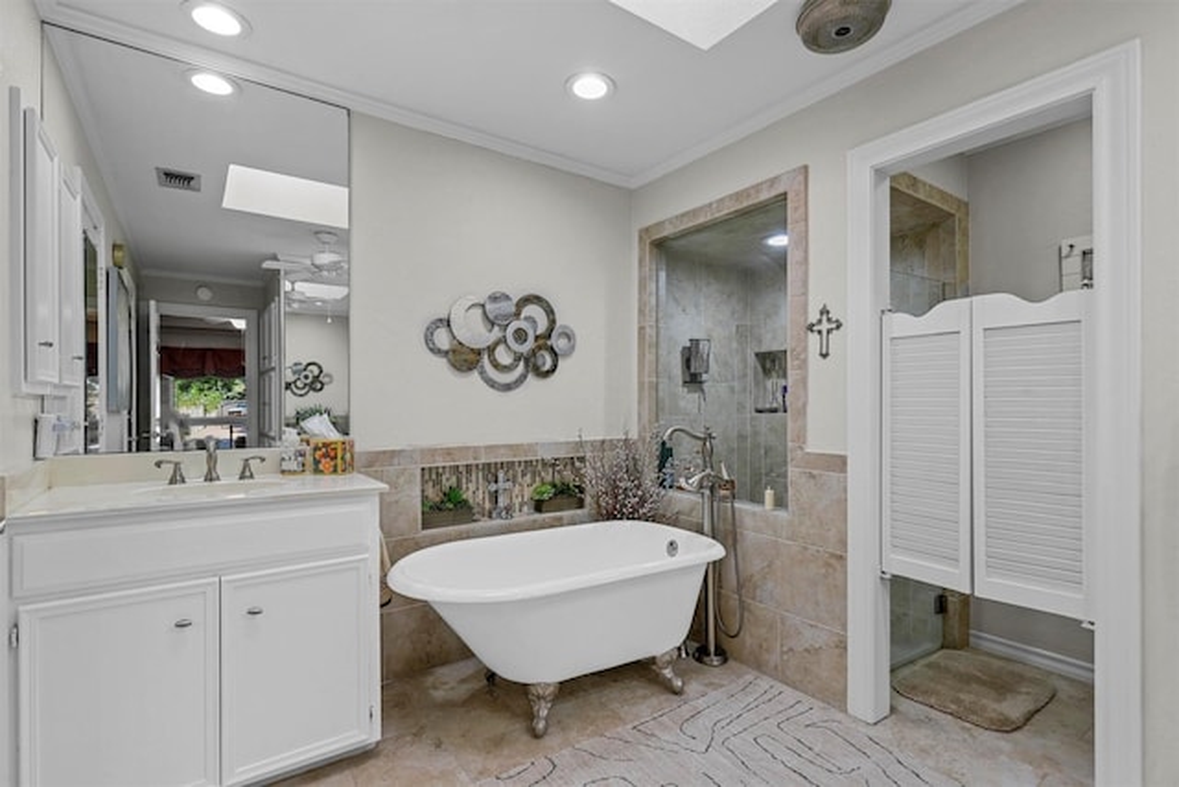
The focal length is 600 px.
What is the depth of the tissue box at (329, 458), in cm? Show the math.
Endpoints: (304, 456), (354, 456)
True size ≈ 21.6 cm
Size in the image = 354 − 304 = 50 px
Distance = focal length × true size ÷ size in the image = 600 × 21.6 ÷ 50 = 259.2 cm
